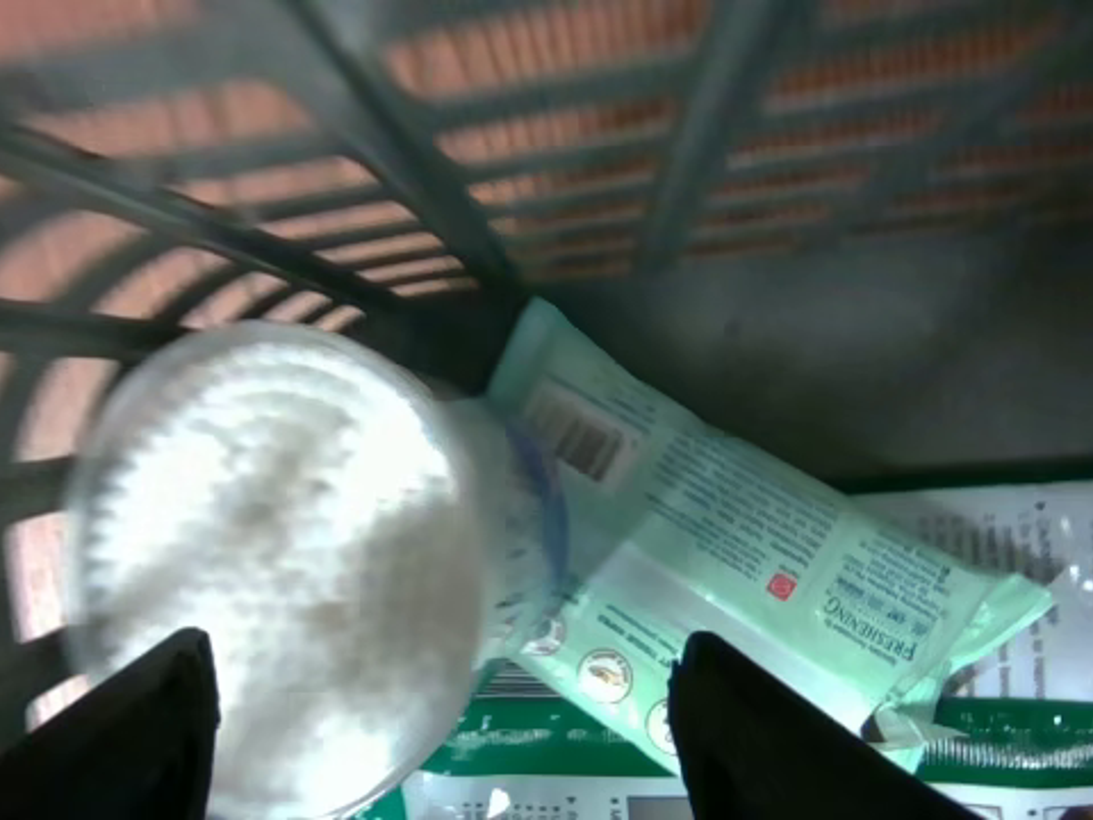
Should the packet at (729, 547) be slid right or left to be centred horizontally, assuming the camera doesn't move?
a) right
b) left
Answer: b
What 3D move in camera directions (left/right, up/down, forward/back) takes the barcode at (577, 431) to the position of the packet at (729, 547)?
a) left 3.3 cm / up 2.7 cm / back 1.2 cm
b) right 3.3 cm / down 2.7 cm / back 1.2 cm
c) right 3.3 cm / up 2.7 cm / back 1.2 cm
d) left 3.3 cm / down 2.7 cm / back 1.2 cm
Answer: b
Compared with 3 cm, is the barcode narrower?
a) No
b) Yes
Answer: b
